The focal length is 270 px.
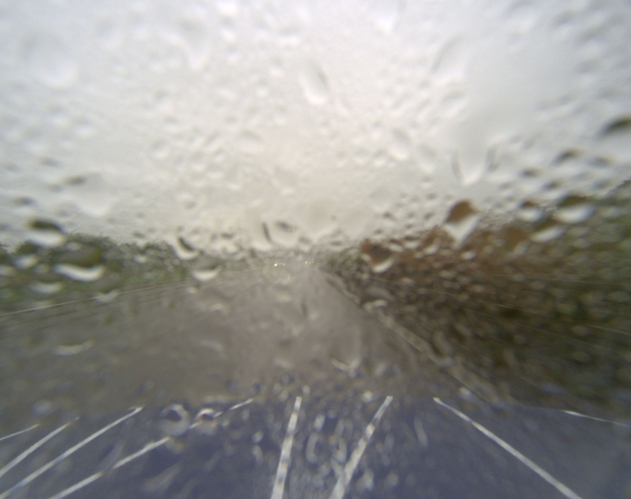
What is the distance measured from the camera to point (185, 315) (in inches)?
321

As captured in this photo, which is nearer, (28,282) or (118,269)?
(28,282)

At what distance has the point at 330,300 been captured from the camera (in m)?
10.8

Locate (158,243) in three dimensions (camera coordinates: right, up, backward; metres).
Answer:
(-21.81, 0.81, -35.96)

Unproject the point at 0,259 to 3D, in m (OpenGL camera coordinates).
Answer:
(-19.85, -0.60, -15.64)

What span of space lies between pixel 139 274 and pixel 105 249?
3.87 metres

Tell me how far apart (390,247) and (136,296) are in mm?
13119

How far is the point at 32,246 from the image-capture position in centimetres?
1908

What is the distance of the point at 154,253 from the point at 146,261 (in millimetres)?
2930

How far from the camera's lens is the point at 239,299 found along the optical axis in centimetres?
1170

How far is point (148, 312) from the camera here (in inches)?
348

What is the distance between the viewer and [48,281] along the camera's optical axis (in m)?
17.5

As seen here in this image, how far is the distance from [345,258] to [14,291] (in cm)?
2013

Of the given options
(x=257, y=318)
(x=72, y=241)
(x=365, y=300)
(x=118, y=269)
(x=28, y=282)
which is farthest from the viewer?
(x=118, y=269)

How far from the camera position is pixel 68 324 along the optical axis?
7172 mm

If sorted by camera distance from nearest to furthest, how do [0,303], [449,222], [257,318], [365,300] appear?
[449,222], [257,318], [365,300], [0,303]

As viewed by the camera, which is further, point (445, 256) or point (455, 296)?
point (455, 296)

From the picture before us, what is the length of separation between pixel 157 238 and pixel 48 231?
16105 mm

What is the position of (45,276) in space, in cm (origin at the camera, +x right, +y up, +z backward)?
(-1897, -191, -1754)

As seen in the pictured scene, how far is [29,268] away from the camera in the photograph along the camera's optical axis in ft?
58.0

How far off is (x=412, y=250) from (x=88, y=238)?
2867cm

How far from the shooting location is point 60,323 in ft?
24.3
